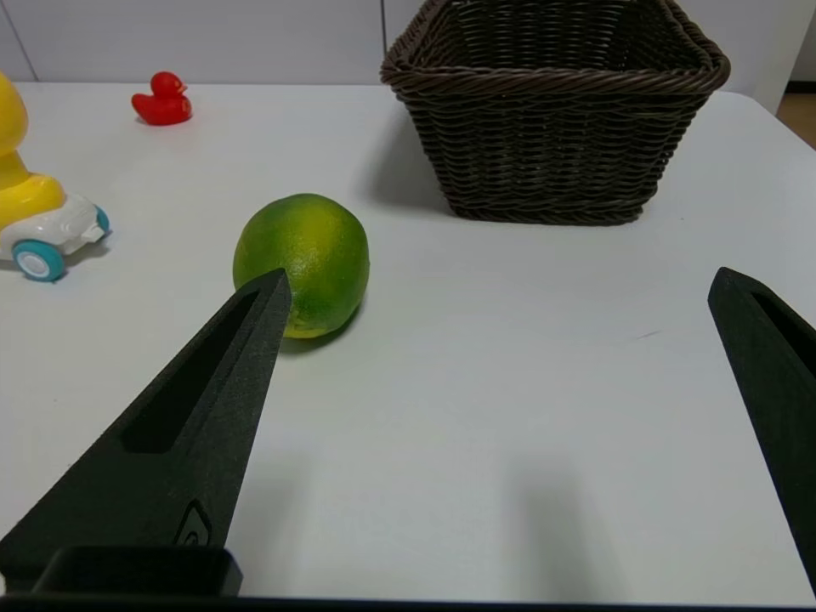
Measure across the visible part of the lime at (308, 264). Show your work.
True size ≈ 6.7 cm
Opposite edges: (255, 213), (356, 311)
Size in the image = √((356 - 255)² + (311 - 213)²) = 141 px
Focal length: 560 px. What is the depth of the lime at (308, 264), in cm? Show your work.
Distance from the camera = focal length × true size / size in the image = 560 × 6.7 / 141 = 26.6 cm
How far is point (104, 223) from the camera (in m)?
0.347
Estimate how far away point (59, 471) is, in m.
0.223
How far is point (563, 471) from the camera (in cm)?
22.4
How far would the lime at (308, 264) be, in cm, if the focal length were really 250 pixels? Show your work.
Distance from the camera = focal length × true size / size in the image = 250 × 6.7 / 141 = 11.9 cm
